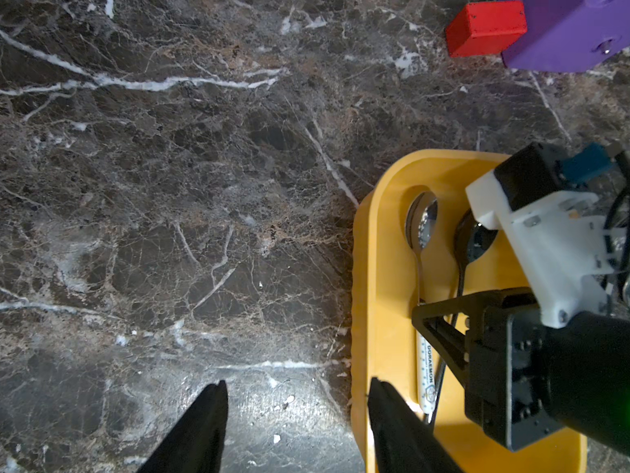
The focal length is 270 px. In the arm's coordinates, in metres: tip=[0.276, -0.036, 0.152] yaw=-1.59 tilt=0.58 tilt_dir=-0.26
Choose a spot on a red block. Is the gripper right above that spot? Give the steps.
Red block: pixel (486, 27)
Going straight down, the gripper lands at: (268, 317)
Gap right in the picture ≈ 0.188 m
Gap up in the picture ≈ 0.237 m
Picture right, in the arm's axes = (cos(yaw), sin(yaw)) = (cos(-1.59), sin(-1.59)) = (-0.019, -1.000)
Picture up, in the arm's axes = (-sin(yaw), cos(yaw)) = (1.000, -0.019)
Move = gap right × picture right + gap up × picture up = 0.188 × (-0.019, -1.000) + 0.237 × (1.000, -0.019) = (0.233, -0.193) m
Goal = tip + move = (0.276, -0.036) + (0.233, -0.193) = (0.509, -0.229) m
Length of the move = √(0.233² + (-0.193)²) = 0.303 m
Lined up (within 0.02 m)? 0.303 ≥ 0.02, so no
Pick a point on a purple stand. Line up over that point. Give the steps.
Purple stand: pixel (587, 33)
Going straight down, the gripper lands at: (268, 317)
Gap right in the picture ≈ 0.277 m
Gap up in the picture ≈ 0.231 m
Picture right, in the arm's axes = (cos(yaw), sin(yaw)) = (cos(-1.59), sin(-1.59)) = (-0.019, -1.000)
Picture up, in the arm's axes = (-sin(yaw), cos(yaw)) = (1.000, -0.019)
Move = gap right × picture right + gap up × picture up = 0.277 × (-0.019, -1.000) + 0.231 × (1.000, -0.019) = (0.226, -0.281) m
Goal = tip + move = (0.276, -0.036) + (0.226, -0.281) = (0.502, -0.317) m
Length of the move = √(0.226² + (-0.281)²) = 0.361 m
Lined up already (within 0.02 m)? 0.361 ≥ 0.02, so no
